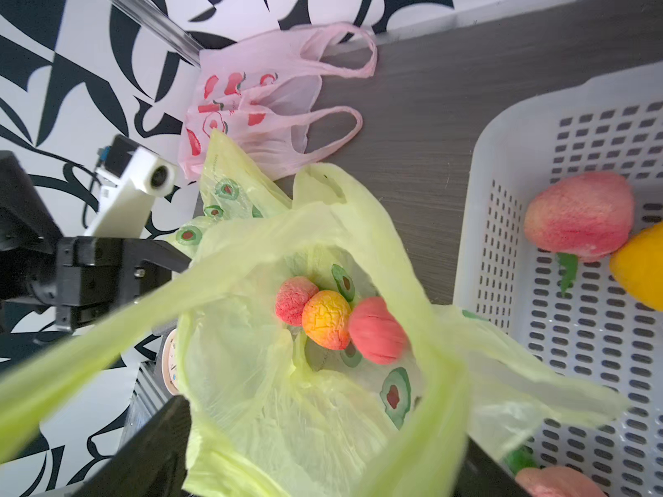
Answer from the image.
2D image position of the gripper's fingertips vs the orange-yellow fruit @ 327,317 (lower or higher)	lower
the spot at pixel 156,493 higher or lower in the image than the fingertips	lower
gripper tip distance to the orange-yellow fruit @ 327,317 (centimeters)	19.4
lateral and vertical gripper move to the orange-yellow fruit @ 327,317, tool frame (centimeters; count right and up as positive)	1.8, -9.9
